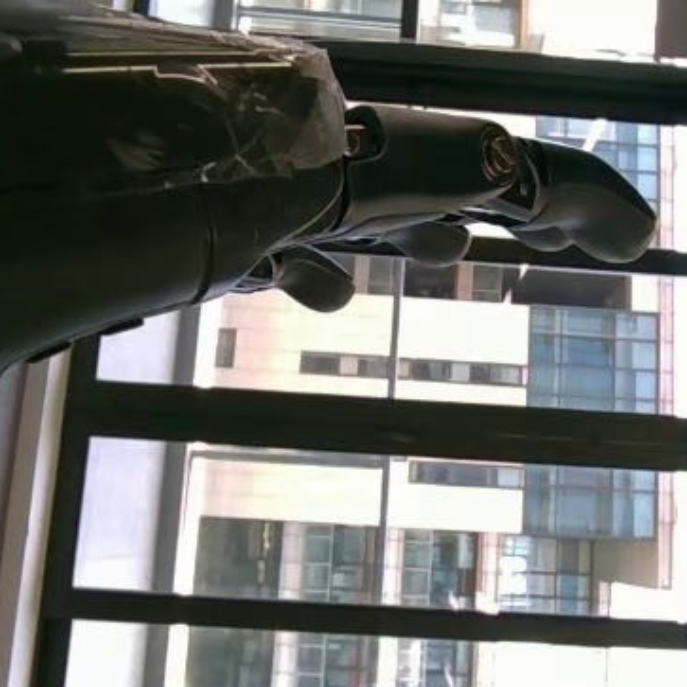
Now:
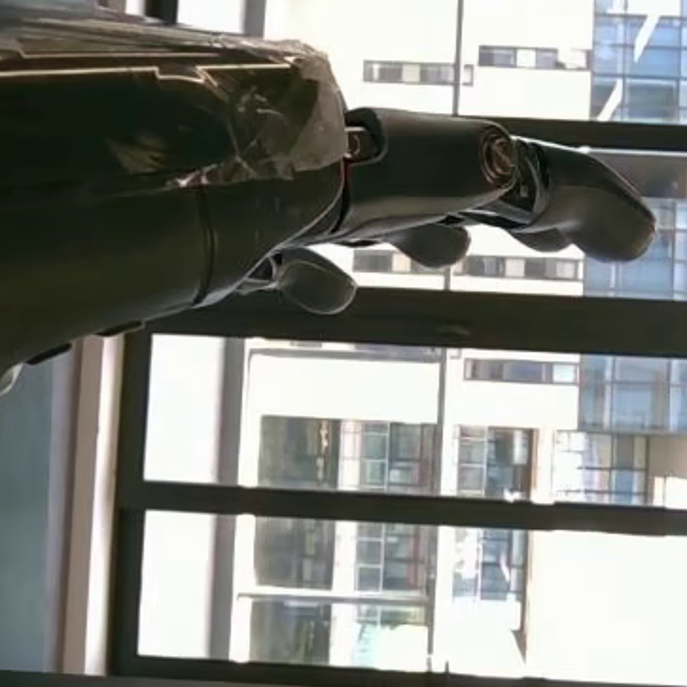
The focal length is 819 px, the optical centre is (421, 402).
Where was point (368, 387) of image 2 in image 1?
[311, 489]
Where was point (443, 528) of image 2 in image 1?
[386, 636]
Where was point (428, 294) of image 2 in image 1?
[372, 401]
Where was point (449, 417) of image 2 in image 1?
[393, 520]
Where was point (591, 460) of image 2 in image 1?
[536, 565]
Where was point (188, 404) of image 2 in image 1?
[123, 508]
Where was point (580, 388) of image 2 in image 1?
[524, 492]
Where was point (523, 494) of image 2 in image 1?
[468, 600]
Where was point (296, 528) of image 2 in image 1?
[233, 635]
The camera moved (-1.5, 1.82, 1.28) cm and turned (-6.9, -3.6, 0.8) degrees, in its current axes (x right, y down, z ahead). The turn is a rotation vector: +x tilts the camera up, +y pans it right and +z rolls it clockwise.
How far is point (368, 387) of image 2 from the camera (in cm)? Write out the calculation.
Same point in image 1: (311, 489)
Lens distortion: small
With the camera's turn undone = (311, 489) rotated by (6.9, 3.6, -0.8) degrees = (364, 391)
Disparity in x = 364 − 368 = -4 px, too small to triangulate
Depth ≈ 227.2 cm
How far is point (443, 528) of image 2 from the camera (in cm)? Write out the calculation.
Same point in image 1: (386, 636)
Lens distortion: small
With the camera's turn undone = (386, 636) rotated by (6.9, 3.6, -0.8) degrees = (440, 532)
Disparity in y = 532 − 528 = 4 px, too small to triangulate
Depth ≈ 224.2 cm
